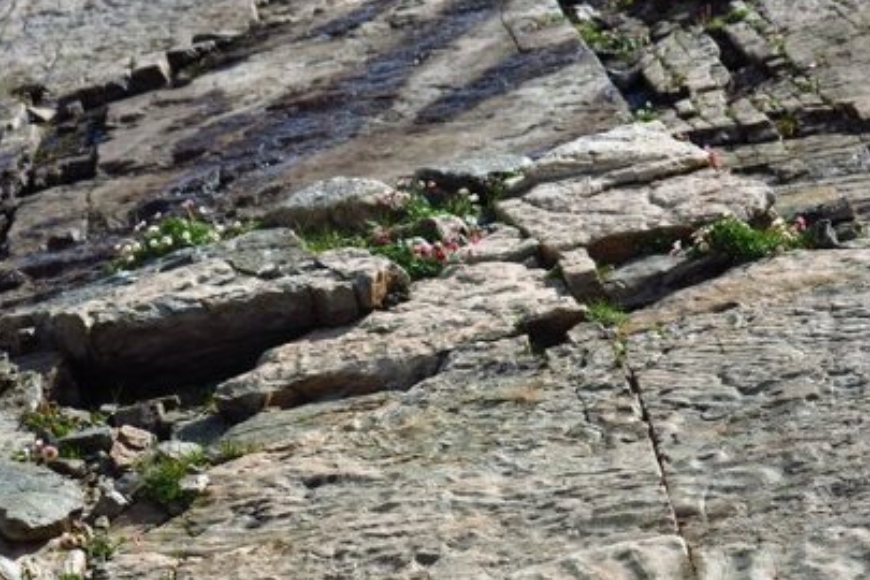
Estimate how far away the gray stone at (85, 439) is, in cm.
624.6
